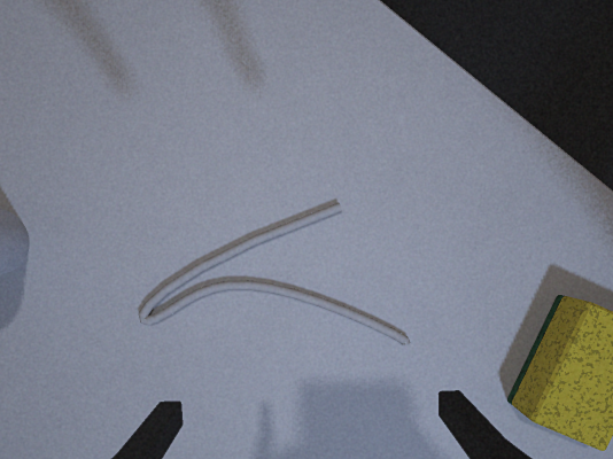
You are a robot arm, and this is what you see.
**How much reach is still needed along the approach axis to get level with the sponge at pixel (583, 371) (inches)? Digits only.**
6.6

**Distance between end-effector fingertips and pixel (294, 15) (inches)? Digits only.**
11.1

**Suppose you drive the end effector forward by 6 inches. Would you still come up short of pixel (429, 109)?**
yes

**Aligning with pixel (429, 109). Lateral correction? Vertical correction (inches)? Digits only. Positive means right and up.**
3.4, 5.2

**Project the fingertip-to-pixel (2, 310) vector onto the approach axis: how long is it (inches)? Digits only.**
7.7

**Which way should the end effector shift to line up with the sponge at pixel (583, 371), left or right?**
right

